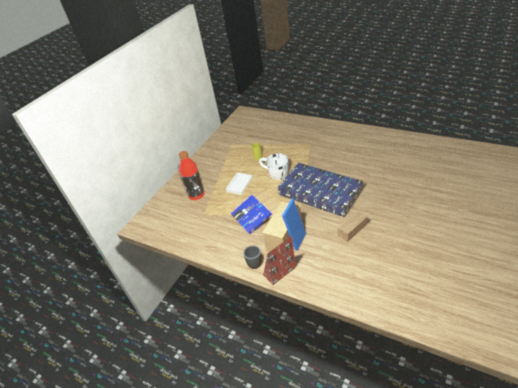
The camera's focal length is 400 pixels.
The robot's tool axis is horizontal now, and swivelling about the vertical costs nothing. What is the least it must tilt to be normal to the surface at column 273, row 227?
about 90°
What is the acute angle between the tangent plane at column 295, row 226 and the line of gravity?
about 12°
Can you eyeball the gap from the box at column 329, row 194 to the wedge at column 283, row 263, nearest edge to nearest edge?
about 22.4 centimeters
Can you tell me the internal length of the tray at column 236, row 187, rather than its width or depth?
about 8.6 centimeters
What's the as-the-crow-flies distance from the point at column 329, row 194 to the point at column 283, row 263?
about 31.5 centimeters
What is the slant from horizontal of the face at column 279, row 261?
about 90°
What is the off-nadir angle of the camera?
about 48°
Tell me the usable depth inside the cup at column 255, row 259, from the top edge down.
about 4.9 centimeters
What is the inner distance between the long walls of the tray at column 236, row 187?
about 5.5 centimeters
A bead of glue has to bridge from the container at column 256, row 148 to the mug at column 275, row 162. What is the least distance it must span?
about 5.6 centimeters
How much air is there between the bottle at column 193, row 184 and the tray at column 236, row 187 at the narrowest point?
about 7.9 centimeters
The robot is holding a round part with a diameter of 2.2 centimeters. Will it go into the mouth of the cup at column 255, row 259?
yes
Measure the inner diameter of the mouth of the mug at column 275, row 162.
about 7.6 centimeters
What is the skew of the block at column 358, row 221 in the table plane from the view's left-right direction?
about 42°
